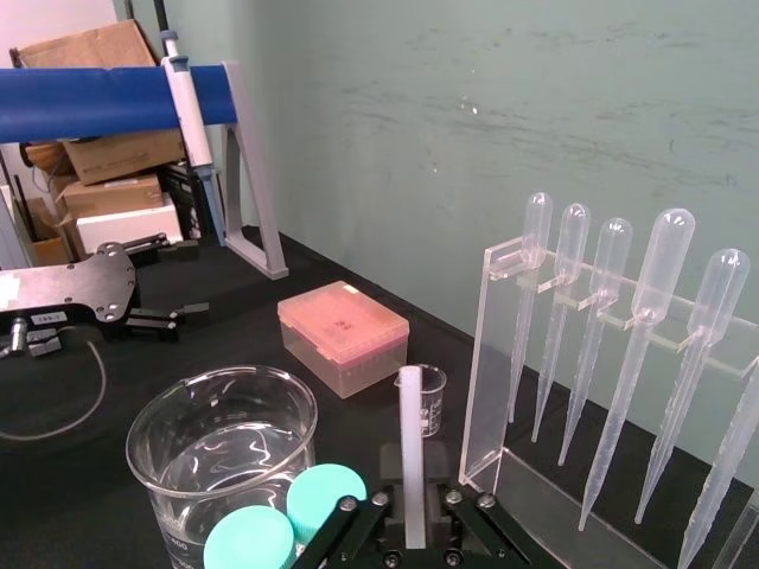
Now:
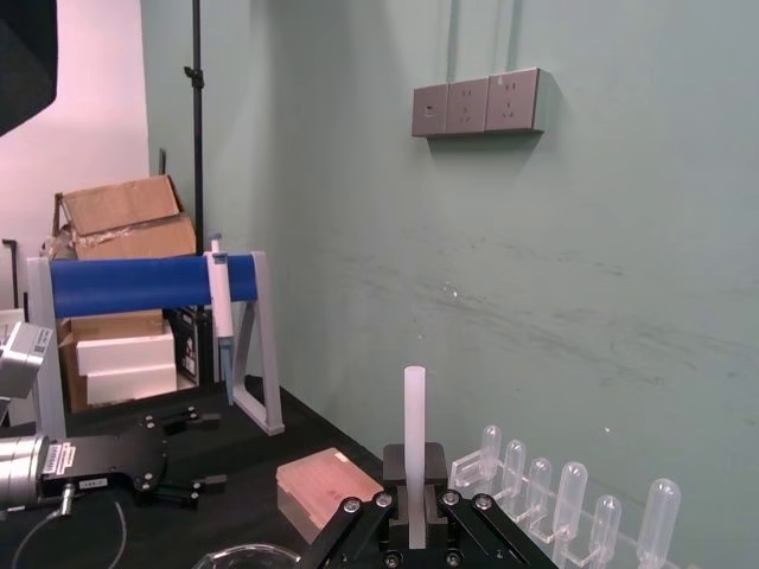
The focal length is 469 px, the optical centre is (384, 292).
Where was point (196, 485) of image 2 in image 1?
[172, 314]
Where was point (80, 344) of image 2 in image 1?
[79, 221]
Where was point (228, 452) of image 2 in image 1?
[227, 298]
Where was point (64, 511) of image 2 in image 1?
[15, 347]
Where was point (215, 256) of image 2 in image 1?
[173, 61]
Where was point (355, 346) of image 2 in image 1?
[364, 193]
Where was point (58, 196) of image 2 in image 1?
[14, 53]
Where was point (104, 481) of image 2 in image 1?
[62, 315]
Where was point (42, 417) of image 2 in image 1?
[0, 263]
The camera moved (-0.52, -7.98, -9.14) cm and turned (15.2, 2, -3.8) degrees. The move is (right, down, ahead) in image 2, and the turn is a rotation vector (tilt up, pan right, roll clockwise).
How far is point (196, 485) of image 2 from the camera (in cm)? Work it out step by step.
Match in image 1: (172, 314)
Lens distortion: small
With the camera's turn undone = (172, 314) rotated by (-15.2, -2, 3.8) degrees = (136, 429)
Parallax in x = 136 - 196 = -60 px
Pixels from centre = 136 - 384 = -248 px
Depth = (focal length * move right - pixels from centre * move ahead) / parallax = (469 * (-0.52) - (-248) * (-9.14)) / (-60) = (-243.88 - 2266.72) / (-60) = -2510.6 / (-60) = 41.8 cm
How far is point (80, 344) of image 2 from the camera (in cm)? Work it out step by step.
Match in image 1: (79, 221)
Lens distortion: small
With the camera's turn undone = (79, 221) rotated by (-15.2, -2, 3.8) degrees = (60, 325)
Parallax in x = 60 - 80 = -20 px
Pixels from centre = 60 - 384 = -324 px
Depth = (focal length * move right - pixels from centre * move ahead) / parallax = (469 * (-0.52) - (-324) * (-9.14)) / (-20) = (-243.88 - 2961.36) / (-20) = -3205.24 / (-20) = 160.3 cm
